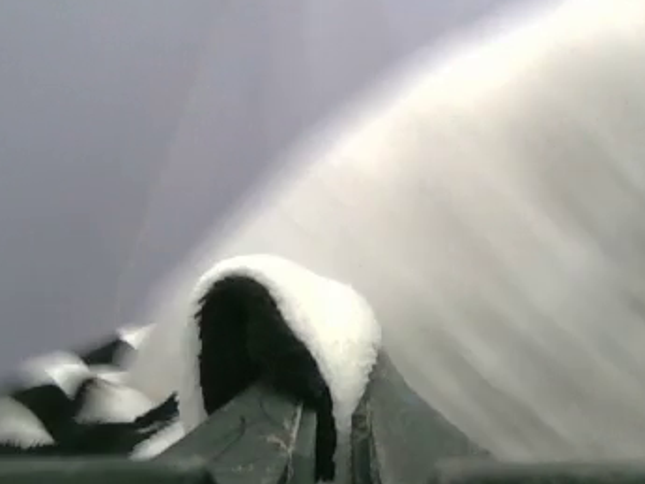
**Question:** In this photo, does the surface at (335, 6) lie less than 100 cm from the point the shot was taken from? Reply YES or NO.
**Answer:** YES

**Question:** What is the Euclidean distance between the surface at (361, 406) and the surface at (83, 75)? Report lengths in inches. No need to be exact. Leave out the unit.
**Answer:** 26

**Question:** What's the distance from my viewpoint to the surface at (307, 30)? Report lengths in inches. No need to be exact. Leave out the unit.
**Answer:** 30

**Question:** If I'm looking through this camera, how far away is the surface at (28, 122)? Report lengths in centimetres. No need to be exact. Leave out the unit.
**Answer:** 66

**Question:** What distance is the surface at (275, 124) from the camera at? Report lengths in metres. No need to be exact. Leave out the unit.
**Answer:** 0.79

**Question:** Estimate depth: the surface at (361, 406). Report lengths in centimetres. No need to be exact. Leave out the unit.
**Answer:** 10

